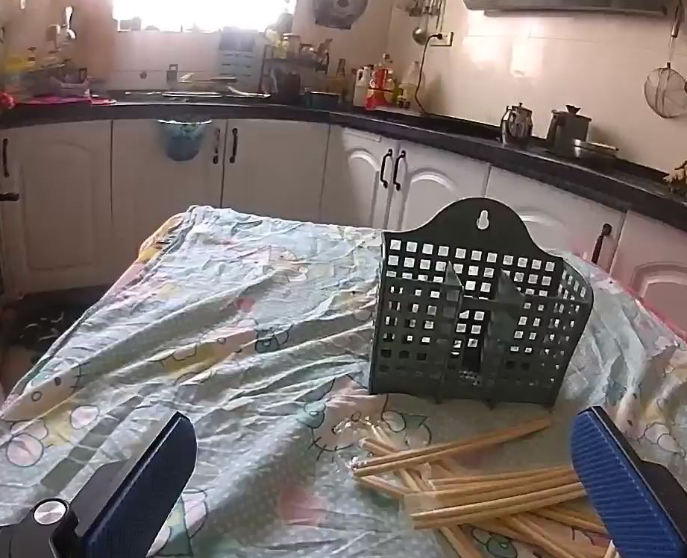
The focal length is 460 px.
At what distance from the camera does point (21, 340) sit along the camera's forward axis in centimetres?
121.2

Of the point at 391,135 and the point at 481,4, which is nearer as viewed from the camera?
the point at 391,135

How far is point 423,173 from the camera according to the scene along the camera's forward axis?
4.292 feet

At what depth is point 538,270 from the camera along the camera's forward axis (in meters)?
0.399

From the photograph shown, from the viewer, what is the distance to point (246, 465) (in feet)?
0.859

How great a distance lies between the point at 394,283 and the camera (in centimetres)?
33.9

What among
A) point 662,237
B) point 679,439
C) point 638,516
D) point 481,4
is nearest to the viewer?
point 638,516

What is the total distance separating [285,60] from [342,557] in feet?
6.961

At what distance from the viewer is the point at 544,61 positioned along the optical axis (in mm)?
1453

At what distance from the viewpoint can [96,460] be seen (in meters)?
0.259

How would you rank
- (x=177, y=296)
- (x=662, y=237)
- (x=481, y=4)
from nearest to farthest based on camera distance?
1. (x=177, y=296)
2. (x=662, y=237)
3. (x=481, y=4)

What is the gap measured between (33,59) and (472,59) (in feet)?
6.058

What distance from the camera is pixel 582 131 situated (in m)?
1.282

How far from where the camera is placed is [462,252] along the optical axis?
1.326 ft

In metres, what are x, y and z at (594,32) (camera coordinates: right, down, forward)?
(0.843, -0.863, 1.243)

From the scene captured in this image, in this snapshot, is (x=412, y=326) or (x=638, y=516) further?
(x=412, y=326)

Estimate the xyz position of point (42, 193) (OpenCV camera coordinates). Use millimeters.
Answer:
(-1000, -289, 1268)

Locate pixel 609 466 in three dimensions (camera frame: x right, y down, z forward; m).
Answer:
(0.058, 0.041, 0.082)

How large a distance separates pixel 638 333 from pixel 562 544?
0.402 metres

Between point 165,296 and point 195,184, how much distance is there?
115.2cm

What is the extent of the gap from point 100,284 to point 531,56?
1.798 m

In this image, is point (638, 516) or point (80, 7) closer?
point (638, 516)

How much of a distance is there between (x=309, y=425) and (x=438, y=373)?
0.396ft
